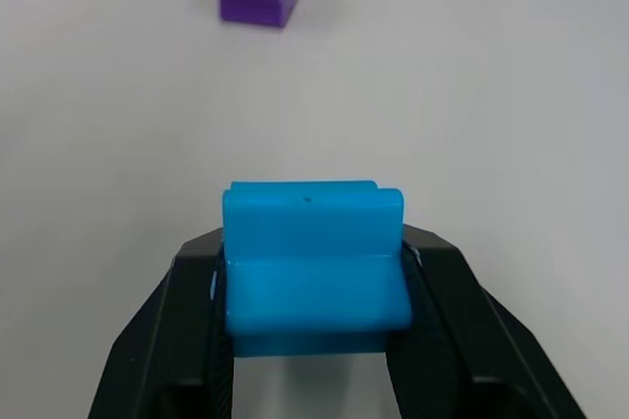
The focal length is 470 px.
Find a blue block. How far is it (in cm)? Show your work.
Pixel: (316, 267)
Endpoints: (227, 269), (401, 264)
Span in pixels = sqrt((401 - 227)^2 + (269 - 264)^2) = 174 px
Real span ≈ 2.9 cm
Distance = focal length * real span / span in pixels = 470 * 2.9 / 174 = 7.8 cm
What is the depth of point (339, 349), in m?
0.076
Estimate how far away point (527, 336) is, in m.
0.063
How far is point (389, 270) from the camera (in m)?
0.077
